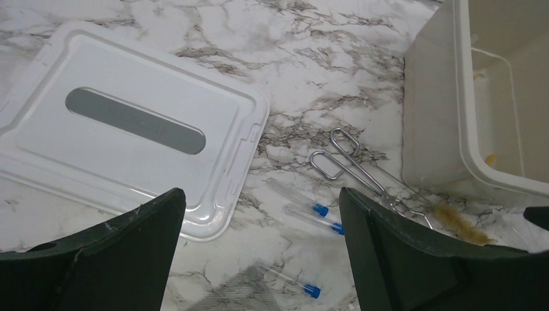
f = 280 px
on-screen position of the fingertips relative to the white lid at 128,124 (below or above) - Below.
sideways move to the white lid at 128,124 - Left: 17.1 centimetres.
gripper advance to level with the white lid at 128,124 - 16.8 centimetres.
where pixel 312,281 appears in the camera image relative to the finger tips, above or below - Below.
